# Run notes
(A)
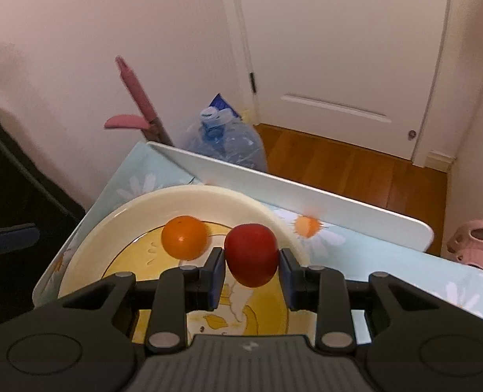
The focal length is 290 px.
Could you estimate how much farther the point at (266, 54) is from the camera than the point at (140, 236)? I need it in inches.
The point at (266, 54) sits 33.4 inches further back.
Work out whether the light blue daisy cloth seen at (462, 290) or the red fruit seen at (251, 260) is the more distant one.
I think the light blue daisy cloth.
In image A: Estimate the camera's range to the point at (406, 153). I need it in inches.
That's 44.8 inches.
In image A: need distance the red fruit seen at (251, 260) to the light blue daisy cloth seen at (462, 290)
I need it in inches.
Looks like 7.1 inches.
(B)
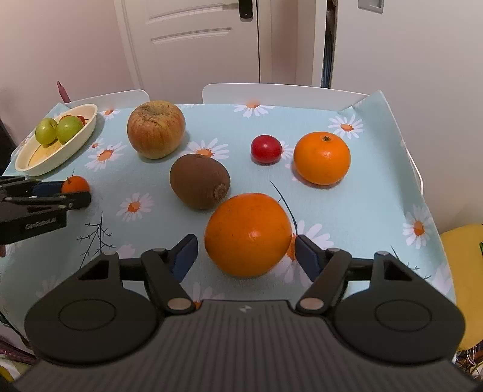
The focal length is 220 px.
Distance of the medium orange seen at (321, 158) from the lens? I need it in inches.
It's 7.7 inches away.
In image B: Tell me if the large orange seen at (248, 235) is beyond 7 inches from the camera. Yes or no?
No.
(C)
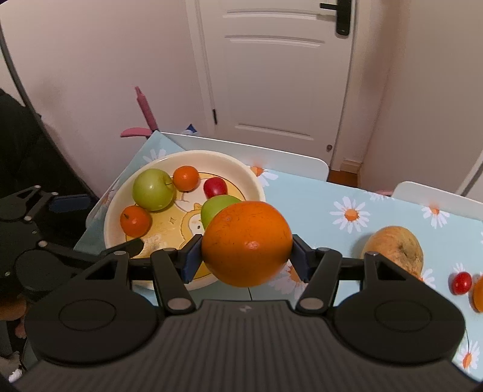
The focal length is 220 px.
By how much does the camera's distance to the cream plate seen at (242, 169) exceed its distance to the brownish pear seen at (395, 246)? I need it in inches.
4.7 inches more distance.
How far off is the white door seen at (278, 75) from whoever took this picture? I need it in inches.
Somewhere near 41.2 inches.
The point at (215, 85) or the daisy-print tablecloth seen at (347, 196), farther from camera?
The more distant is the point at (215, 85).
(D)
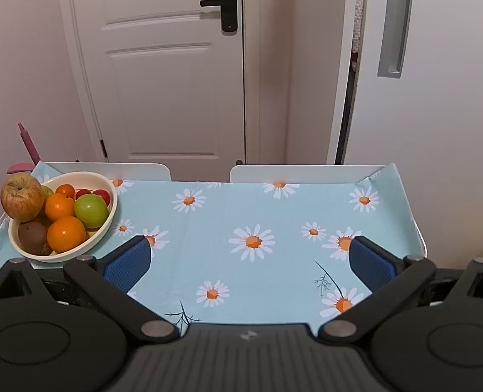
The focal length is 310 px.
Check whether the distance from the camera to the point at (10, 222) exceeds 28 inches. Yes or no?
No.
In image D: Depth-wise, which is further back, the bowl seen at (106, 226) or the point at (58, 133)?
The point at (58, 133) lies farther out.
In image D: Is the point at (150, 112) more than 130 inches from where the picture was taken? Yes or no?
No.
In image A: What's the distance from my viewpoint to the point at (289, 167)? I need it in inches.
Close to 50.1 inches.
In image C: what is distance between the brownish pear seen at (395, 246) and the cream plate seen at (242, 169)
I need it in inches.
That's roughly 7.9 inches.
